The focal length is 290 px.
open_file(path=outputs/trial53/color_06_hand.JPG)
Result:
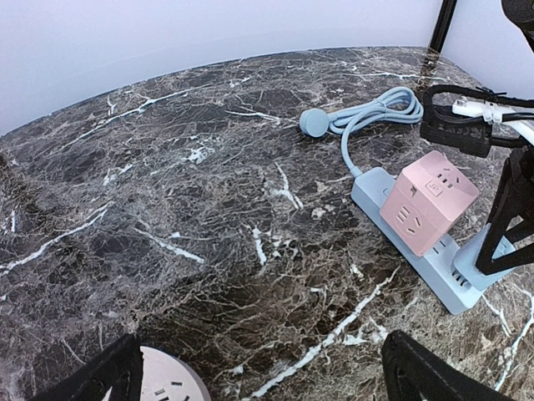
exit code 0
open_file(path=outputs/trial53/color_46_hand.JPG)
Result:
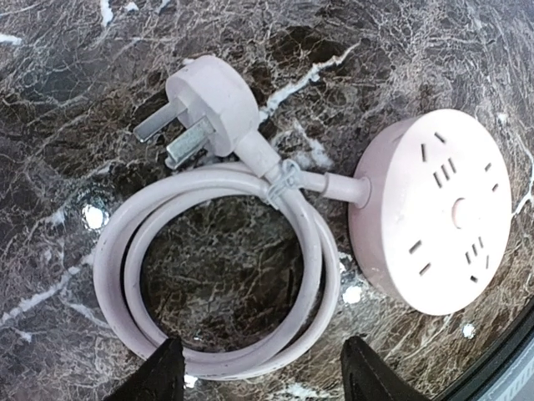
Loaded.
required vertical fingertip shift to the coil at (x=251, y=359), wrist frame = down by 23 millimetres
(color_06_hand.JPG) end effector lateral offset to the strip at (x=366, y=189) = right by 103 millimetres
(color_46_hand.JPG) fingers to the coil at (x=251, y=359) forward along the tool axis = 14 millimetres
